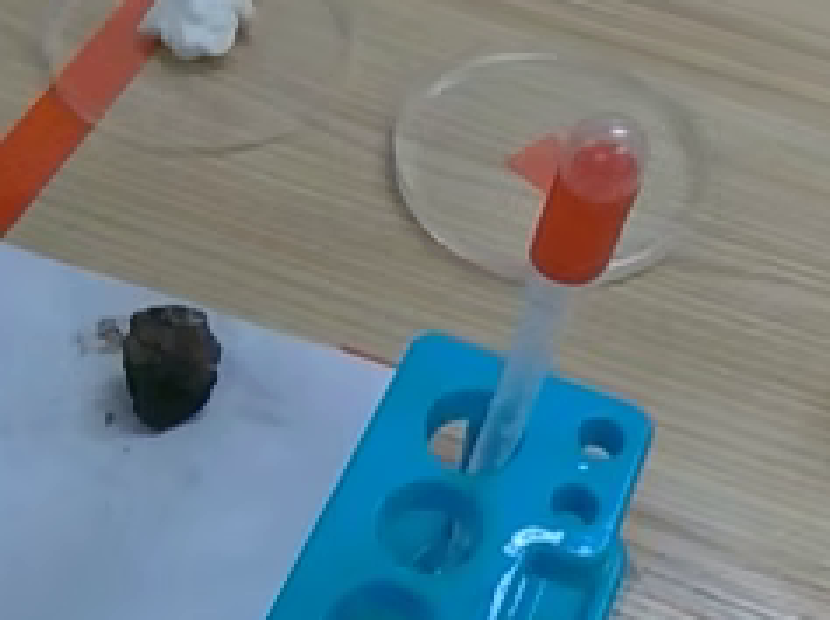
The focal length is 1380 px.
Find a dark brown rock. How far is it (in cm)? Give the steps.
Pixel: (169, 348)
Opposite edges: (161, 306), (184, 422)
Apparent size = sqrt((184 - 161)^2 + (422 - 306)^2) = 118 px
Physical size: about 2.9 cm
Depth = focal length * physical size / apparent size = 1380 * 2.9 / 118 = 33.9 cm
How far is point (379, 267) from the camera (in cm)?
37.2
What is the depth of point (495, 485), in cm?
25.0
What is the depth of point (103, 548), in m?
0.31
